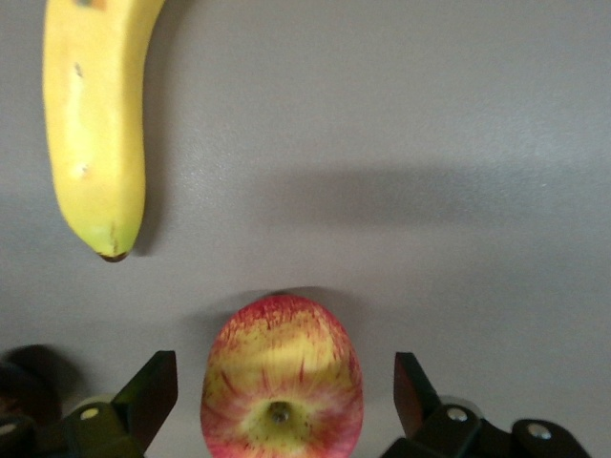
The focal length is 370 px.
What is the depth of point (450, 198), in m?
0.191
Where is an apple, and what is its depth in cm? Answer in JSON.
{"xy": [283, 393], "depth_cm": 13.4}
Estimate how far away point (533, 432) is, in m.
0.096
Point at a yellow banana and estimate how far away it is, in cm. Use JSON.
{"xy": [96, 38], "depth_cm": 14.4}
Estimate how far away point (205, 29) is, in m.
0.180
